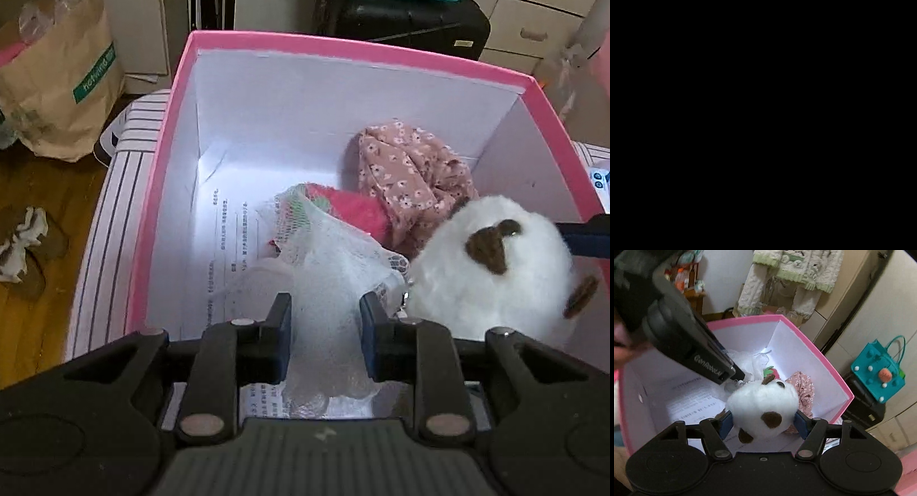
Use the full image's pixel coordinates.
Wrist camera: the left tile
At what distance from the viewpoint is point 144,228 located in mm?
131

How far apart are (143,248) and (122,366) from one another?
0.054 metres

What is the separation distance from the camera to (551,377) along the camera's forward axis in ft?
0.243

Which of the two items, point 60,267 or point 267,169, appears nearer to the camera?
point 267,169

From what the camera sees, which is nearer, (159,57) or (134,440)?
(134,440)

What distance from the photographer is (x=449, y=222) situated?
0.156 m

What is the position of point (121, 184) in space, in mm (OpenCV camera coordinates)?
(-122, -40, 257)

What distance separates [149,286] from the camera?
13.6cm

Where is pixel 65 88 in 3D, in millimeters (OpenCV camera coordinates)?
(-488, -308, 702)

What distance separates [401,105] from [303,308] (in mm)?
147

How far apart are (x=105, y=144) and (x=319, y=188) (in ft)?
0.799

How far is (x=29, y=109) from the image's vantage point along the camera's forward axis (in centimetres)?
67.1

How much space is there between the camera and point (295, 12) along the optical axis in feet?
2.803

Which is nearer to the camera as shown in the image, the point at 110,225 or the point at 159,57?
the point at 110,225

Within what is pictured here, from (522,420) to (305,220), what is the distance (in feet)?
0.383

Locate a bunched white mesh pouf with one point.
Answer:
[335,252]

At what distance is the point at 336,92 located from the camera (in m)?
0.219

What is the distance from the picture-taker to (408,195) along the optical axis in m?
0.224

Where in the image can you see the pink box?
(183, 129)

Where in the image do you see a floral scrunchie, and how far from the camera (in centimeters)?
(408, 174), 22.6 centimeters
